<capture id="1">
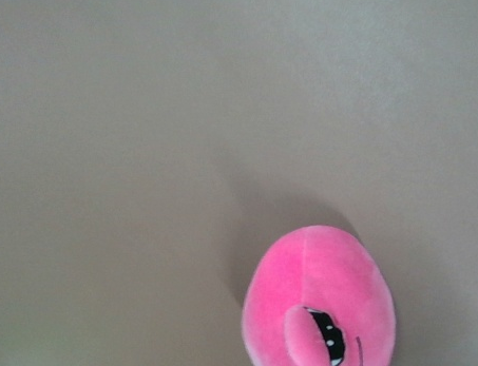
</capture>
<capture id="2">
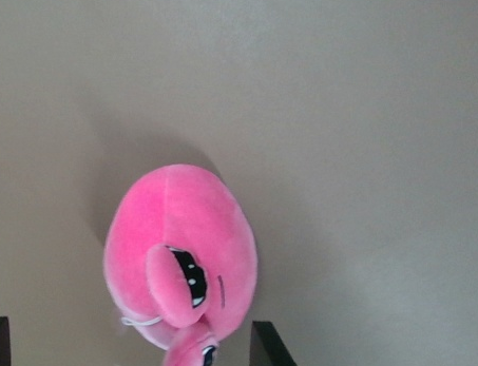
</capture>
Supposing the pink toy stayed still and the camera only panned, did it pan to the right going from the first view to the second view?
Yes.

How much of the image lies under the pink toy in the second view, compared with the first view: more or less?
More.

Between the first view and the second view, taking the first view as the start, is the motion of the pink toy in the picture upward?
Yes.

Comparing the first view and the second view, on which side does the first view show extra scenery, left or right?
Left.

